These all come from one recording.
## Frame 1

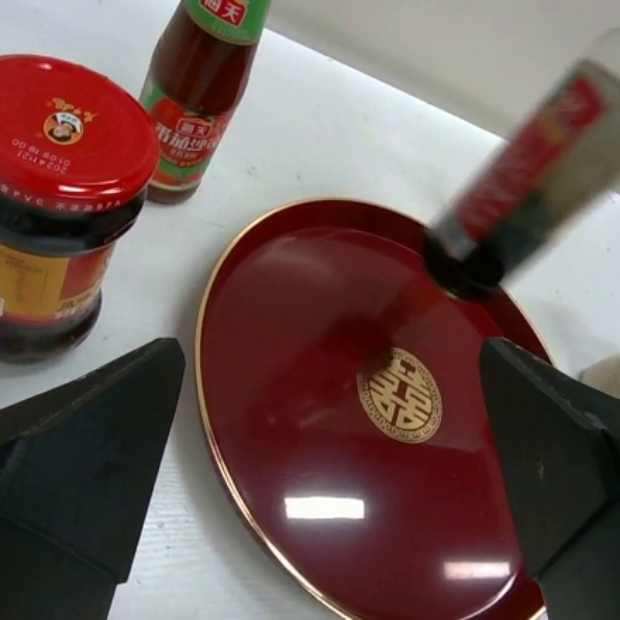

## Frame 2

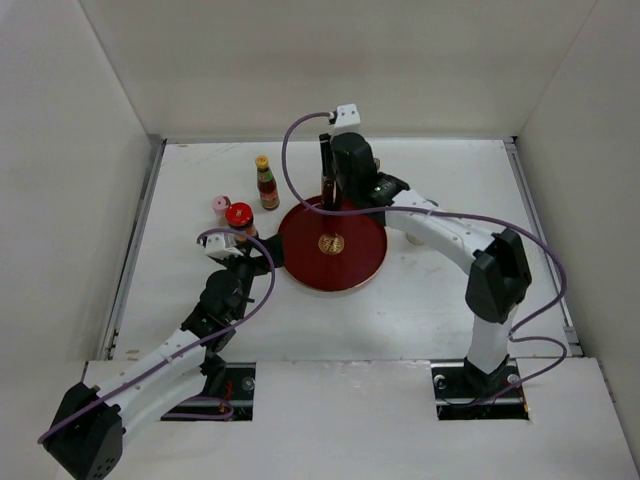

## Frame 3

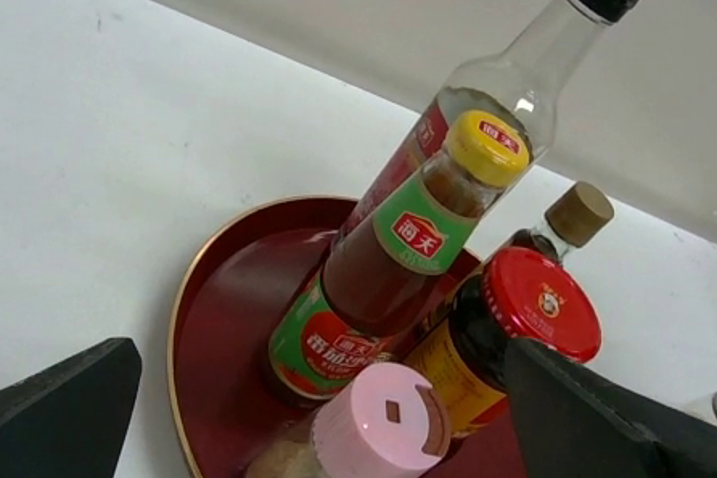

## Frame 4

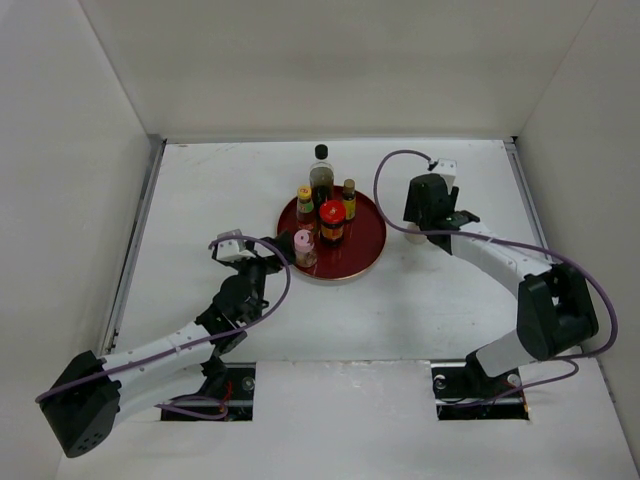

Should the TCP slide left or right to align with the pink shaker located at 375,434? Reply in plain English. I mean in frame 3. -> Right, judging by the image.
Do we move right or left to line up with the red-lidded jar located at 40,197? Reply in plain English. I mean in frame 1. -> Left, I think.
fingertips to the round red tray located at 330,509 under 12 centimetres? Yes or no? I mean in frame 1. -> no
